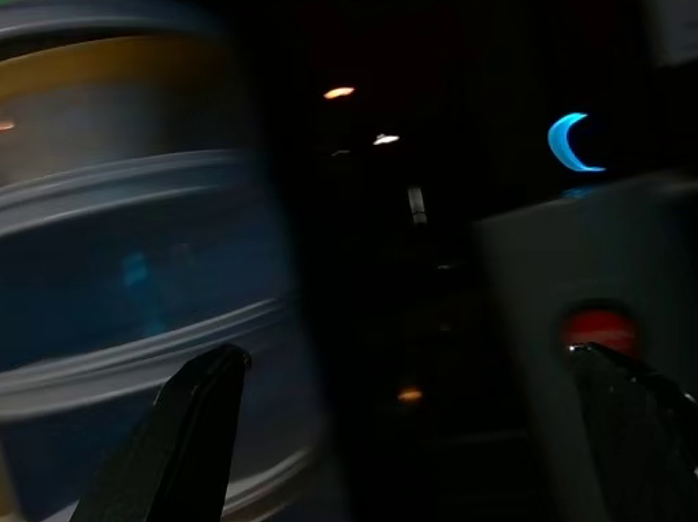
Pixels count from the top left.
Tell me the distance from the viewpoint to the point at x=296, y=472. -> 35.2 cm
Which is closer to the camera if you compare the point at x=668, y=418 and the point at x=10, y=446? -> The point at x=668, y=418
Depth to the point at x=91, y=159, please. -> 32.6 cm
What's the distance between the point at x=668, y=418 and the point at x=296, y=472? -> 31.0 cm
